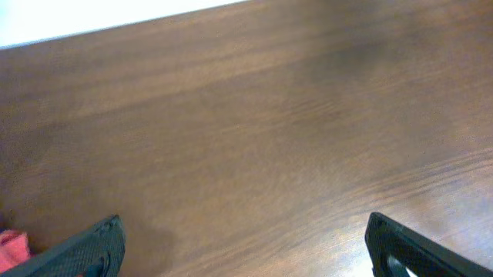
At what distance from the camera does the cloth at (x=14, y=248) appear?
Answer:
~25.3 cm.
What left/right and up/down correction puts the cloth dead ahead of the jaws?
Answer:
Left: 23.7 cm, down: 13.9 cm.
